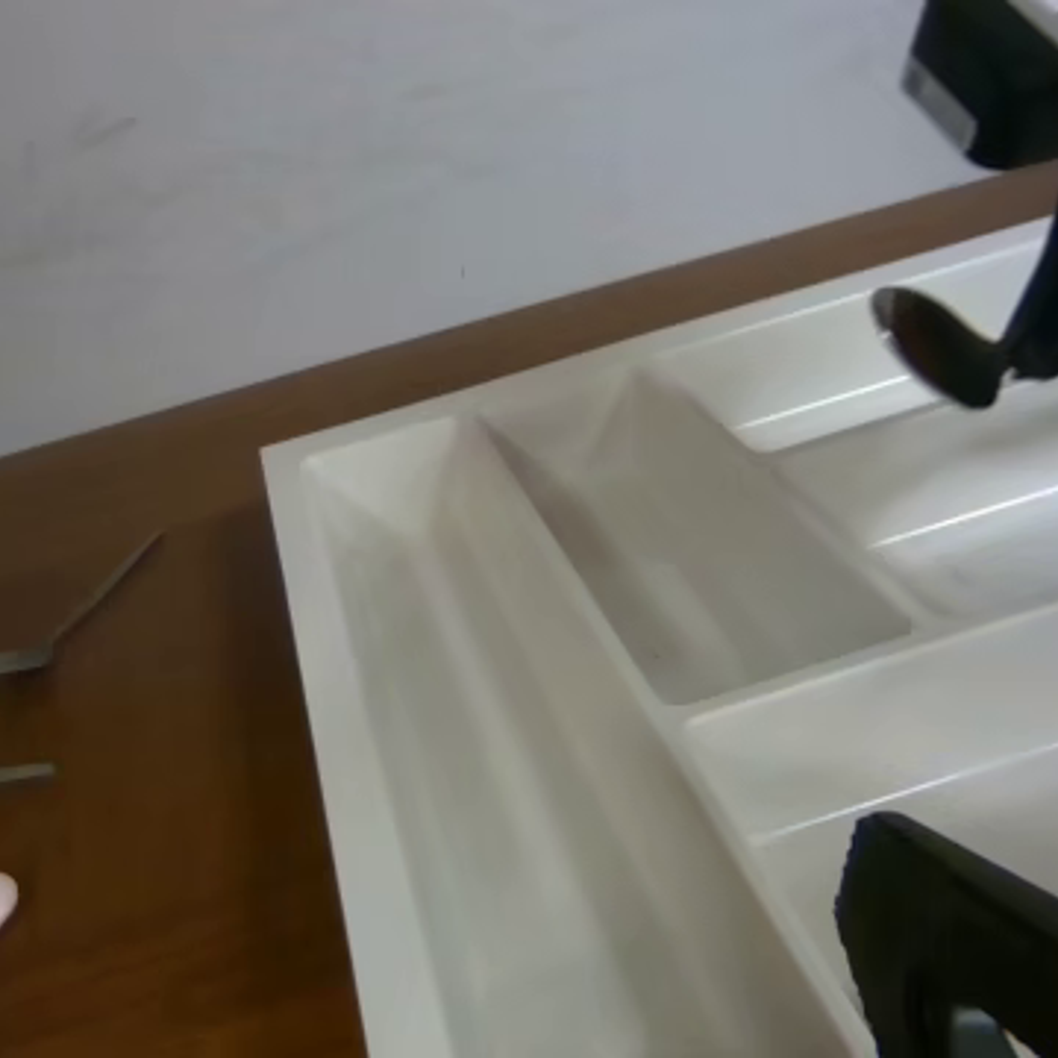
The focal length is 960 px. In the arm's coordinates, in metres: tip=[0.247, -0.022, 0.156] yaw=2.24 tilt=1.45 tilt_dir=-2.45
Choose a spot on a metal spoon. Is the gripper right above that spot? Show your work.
Metal spoon: at (4, 662)
Where the gripper would land: below the image
Error right in the image ≈ -0.213 m
Error up in the image ≈ 0.259 m
Image right, in the arm's axes = (cos(yaw), sin(yaw)) = (cos(2.24), sin(2.24)) = (-0.620, 0.784)
Image up, in the arm's axes = (-sin(yaw), cos(yaw)) = (-0.784, -0.620)
Move = error right · image right + error up · image up = -0.213 · (-0.620, 0.784) + 0.259 · (-0.784, -0.620) = (-0.071, -0.328) m
New position = tip + move = (0.247, -0.022) + (-0.071, -0.328) = (0.176, -0.350) m
Length of the move = √((-0.071)² + (-0.328)²) = 0.336 m
Lined up (within 0.02 m)? 0.336 ≥ 0.02, so no
